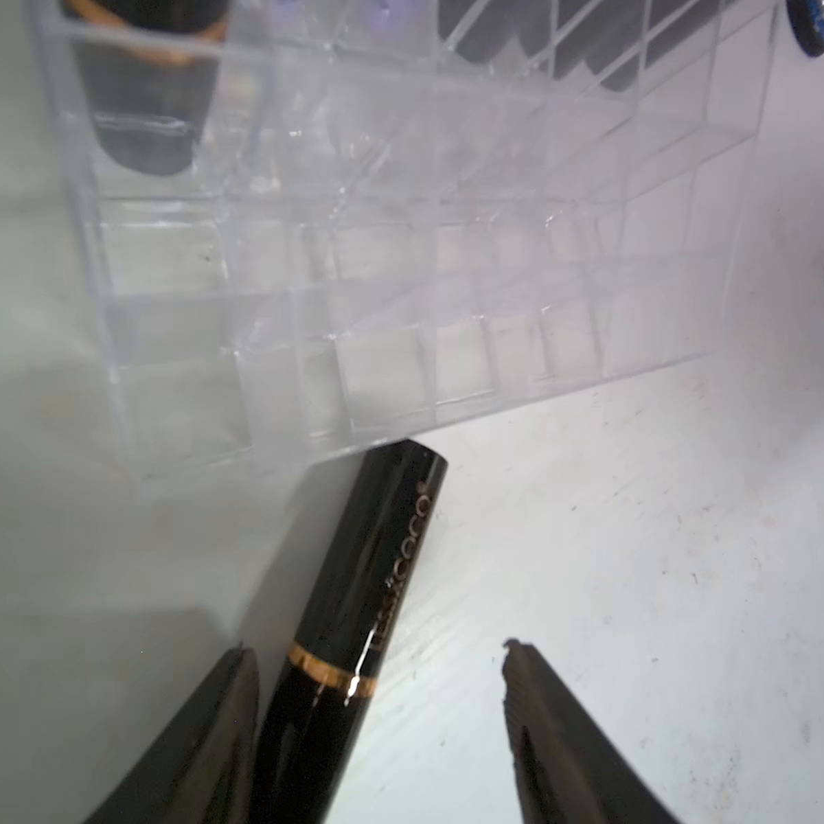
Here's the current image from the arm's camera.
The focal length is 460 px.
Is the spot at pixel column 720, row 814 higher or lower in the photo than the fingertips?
lower
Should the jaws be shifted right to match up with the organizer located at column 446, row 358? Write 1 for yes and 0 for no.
1
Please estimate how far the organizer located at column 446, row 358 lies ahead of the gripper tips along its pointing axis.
5.7 centimetres
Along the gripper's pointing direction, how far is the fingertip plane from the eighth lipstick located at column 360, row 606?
0.8 centimetres
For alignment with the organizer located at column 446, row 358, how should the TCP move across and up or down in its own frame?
right: 1.7 centimetres, up: 4.2 centimetres
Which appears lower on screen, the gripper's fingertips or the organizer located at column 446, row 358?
the gripper's fingertips
